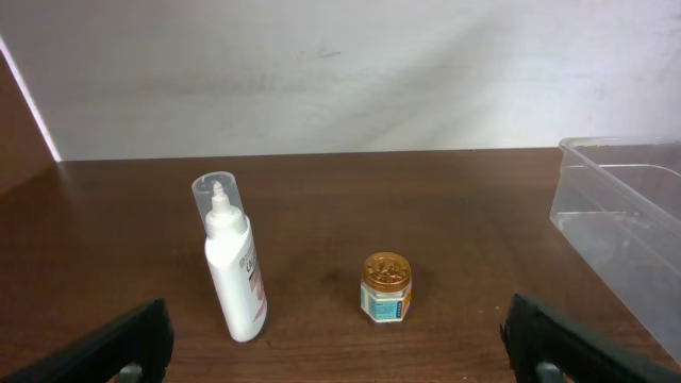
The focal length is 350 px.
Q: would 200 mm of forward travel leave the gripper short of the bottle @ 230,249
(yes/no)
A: No
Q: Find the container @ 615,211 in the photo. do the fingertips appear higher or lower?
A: Lower
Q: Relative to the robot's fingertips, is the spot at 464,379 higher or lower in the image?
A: Lower
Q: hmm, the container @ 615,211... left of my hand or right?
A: Right
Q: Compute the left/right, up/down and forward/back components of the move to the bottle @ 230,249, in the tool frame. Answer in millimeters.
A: 77 mm to the left, 69 mm down, 127 mm forward
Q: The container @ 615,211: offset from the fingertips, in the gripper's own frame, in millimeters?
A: 246 mm to the right, 78 mm down, 199 mm forward
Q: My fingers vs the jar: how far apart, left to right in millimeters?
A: 37 mm to the right
